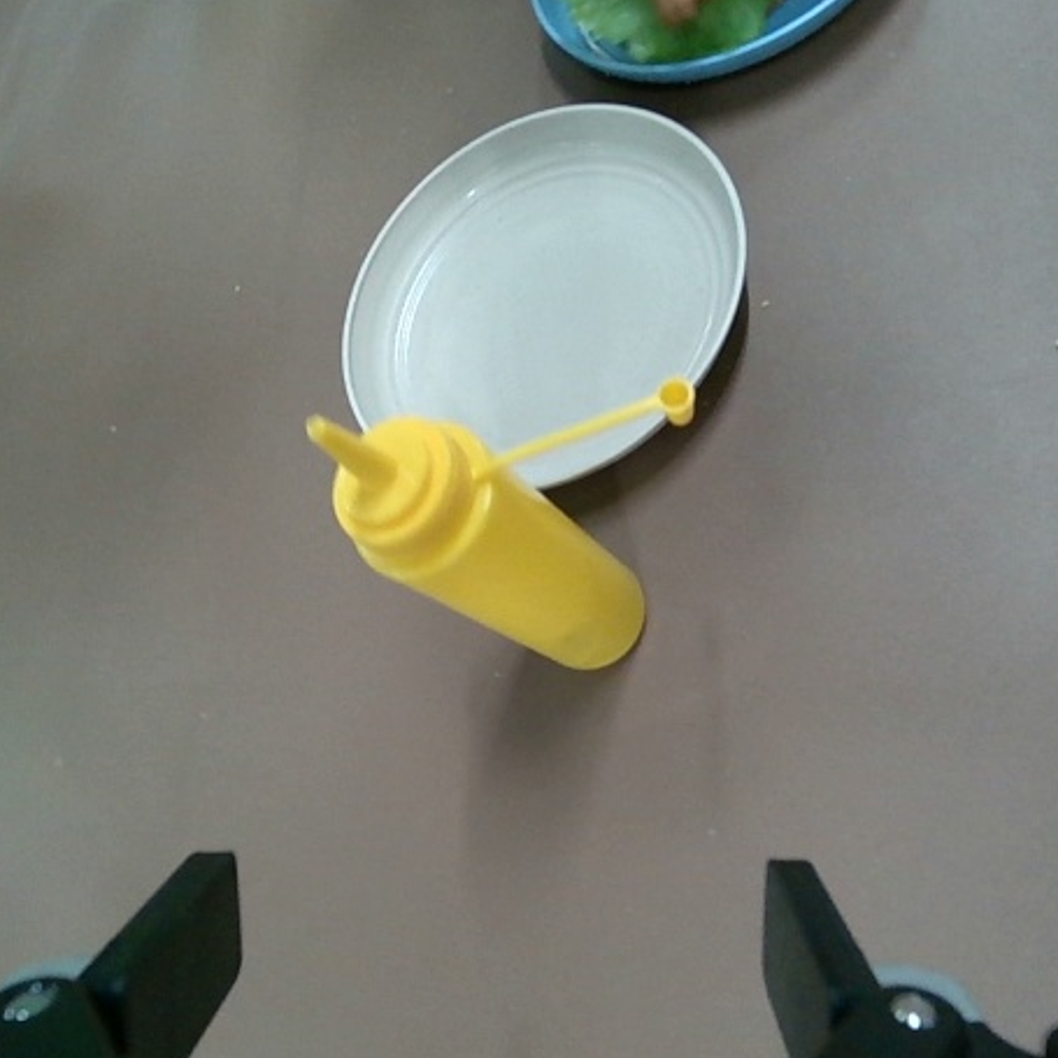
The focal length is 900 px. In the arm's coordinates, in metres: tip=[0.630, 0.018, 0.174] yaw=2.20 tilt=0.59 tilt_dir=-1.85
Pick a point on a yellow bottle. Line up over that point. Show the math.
Yellow bottle: at (482, 549)
Going straight down, the gripper lands at: (728, 868)
Gap right in the image ≈ -0.036 m
Gap up in the image ≈ 0.087 m
Image right, in the arm's axes = (cos(yaw), sin(yaw)) = (cos(2.20), sin(2.20)) = (-0.589, 0.808)
Image up, in the arm's axes = (-sin(yaw), cos(yaw)) = (-0.808, -0.589)
Move = gap right × image right + gap up × image up = -0.036 × (-0.589, 0.808) + 0.087 × (-0.808, -0.589) = (-0.049, -0.080) m
Target = tip + move = (0.630, 0.018) + (-0.049, -0.080) = (0.581, -0.062) m
Distance to move = √((-0.049)² + (-0.080)²) = 0.094 m
Lined up before moving (within 0.02 m)? 0.094 ≥ 0.02, so no
